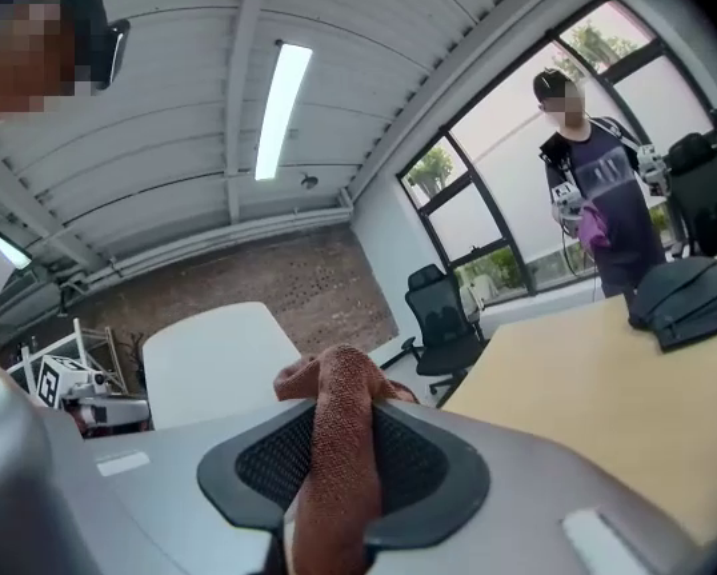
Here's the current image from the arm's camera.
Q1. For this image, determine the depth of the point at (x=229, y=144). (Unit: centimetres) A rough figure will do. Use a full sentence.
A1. The estimated depth of the point at (x=229, y=144) from the camera is 130 cm.

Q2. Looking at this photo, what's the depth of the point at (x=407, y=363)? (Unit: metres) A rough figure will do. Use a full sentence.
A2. The camera is separated from the point at (x=407, y=363) by 2.85 m.

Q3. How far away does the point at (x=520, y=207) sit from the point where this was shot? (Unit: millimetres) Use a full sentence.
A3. Seen from the camera, the point at (x=520, y=207) lies at a depth of 1735 mm.

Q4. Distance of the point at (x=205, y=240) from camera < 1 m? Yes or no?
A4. no

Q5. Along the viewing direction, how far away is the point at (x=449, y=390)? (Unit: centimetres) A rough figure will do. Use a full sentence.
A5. The point at (x=449, y=390) lies at roughly 148 cm from the camera.

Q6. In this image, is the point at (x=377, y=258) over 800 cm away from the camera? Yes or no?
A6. no

